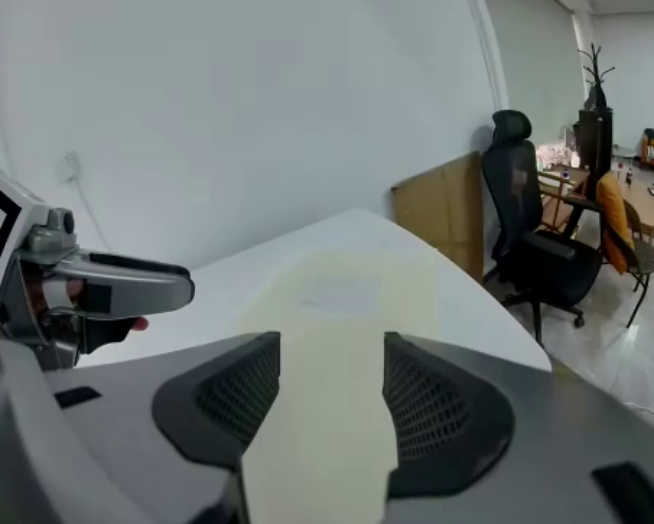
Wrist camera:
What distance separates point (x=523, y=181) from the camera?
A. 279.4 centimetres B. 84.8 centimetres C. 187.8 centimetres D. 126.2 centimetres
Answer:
B. 84.8 centimetres
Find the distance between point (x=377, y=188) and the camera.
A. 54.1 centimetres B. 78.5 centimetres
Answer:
B. 78.5 centimetres
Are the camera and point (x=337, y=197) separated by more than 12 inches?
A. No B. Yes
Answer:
B. Yes
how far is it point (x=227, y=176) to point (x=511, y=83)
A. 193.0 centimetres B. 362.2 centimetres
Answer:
A. 193.0 centimetres
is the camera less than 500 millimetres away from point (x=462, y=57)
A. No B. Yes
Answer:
A. No
